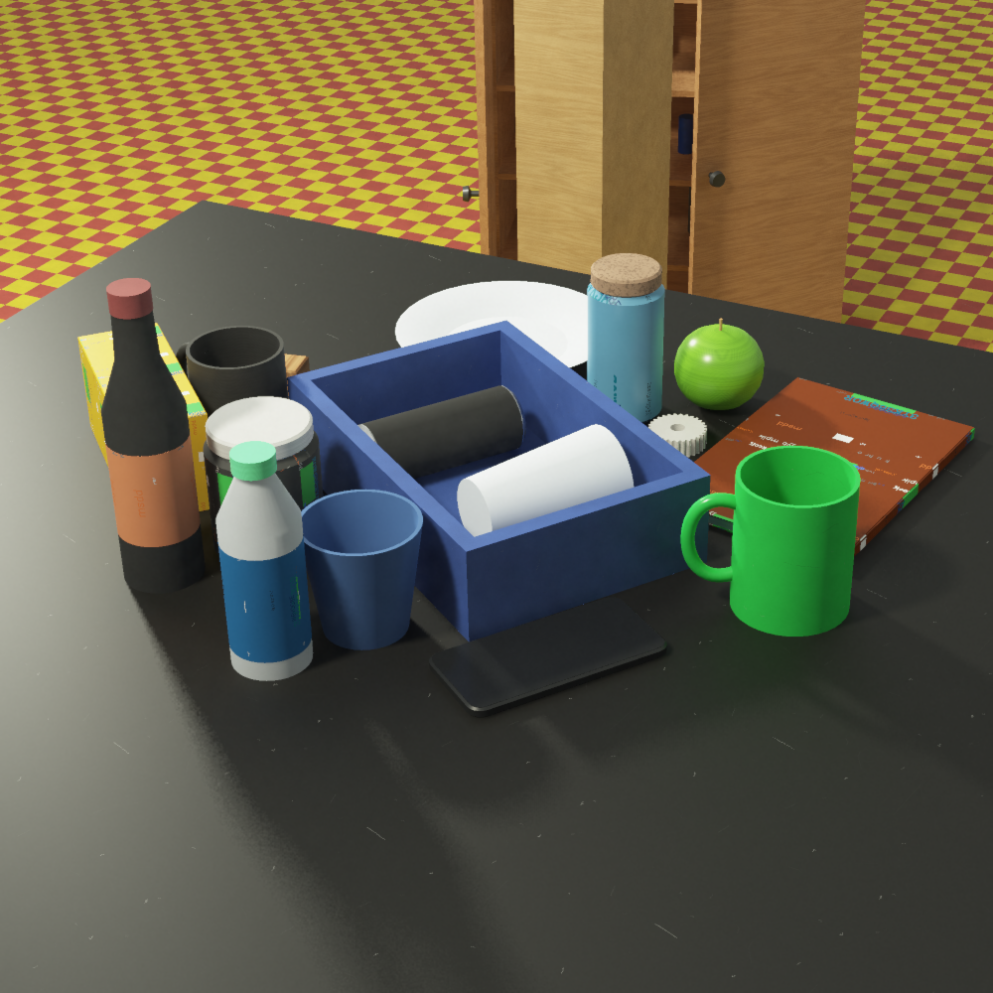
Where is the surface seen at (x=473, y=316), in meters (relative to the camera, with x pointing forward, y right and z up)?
(1.810, -0.021, 0.166)

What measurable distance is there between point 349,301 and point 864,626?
0.678 metres

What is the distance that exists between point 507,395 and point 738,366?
19.6 cm

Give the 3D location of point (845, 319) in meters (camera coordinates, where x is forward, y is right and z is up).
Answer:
(3.791, 0.672, 0.341)

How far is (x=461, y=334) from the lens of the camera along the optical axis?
5.324 feet

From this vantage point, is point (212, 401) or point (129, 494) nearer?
point (129, 494)

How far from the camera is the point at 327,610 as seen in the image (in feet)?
4.452

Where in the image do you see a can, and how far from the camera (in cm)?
(451, 431), 154.3 cm

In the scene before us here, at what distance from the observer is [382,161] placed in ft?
14.940

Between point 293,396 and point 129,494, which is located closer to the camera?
point 129,494

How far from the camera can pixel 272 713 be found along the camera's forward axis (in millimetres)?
1309

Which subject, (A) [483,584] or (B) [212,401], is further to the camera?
(B) [212,401]

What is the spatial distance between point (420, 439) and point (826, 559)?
1.156ft

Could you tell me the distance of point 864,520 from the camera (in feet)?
4.865

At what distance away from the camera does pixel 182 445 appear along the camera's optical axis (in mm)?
1390

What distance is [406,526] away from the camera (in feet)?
4.523

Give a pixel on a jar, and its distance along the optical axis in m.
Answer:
[627,332], 1.585 m

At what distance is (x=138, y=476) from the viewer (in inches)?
54.52

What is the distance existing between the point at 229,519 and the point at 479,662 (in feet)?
0.646
